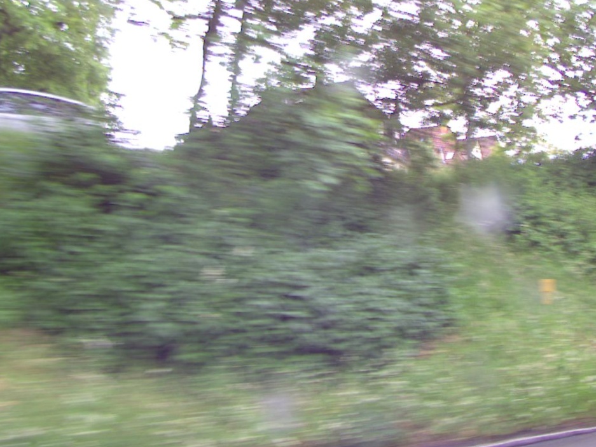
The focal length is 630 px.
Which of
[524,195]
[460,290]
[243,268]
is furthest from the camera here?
[524,195]

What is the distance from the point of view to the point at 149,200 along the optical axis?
796 centimetres

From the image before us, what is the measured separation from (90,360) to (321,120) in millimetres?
3793

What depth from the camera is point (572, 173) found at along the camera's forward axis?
17.2 m

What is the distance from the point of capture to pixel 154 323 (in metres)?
6.11

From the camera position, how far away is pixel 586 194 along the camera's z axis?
632 inches

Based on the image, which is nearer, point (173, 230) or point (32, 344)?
point (32, 344)

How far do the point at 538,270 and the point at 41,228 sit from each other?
7.89m

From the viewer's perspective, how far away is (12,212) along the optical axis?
703cm

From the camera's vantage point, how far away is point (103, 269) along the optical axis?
22.4 ft

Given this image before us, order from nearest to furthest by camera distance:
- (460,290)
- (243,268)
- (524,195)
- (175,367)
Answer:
1. (175,367)
2. (243,268)
3. (460,290)
4. (524,195)

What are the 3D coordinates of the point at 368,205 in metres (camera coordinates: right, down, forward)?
(1.26, -0.29, 11.31)

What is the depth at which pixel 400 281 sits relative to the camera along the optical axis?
27.2 ft

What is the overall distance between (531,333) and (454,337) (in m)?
1.19

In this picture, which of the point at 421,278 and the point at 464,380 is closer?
the point at 464,380

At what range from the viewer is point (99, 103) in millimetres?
8934

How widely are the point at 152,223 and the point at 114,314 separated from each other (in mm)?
1507

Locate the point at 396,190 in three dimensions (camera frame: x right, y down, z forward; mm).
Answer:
(2110, -668, 13563)

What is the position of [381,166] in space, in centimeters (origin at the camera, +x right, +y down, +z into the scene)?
(187, -122, 1424)

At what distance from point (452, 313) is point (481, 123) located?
3.66m

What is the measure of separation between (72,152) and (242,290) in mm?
3048

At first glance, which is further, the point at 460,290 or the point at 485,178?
the point at 485,178

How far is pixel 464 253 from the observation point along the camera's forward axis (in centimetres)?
1187
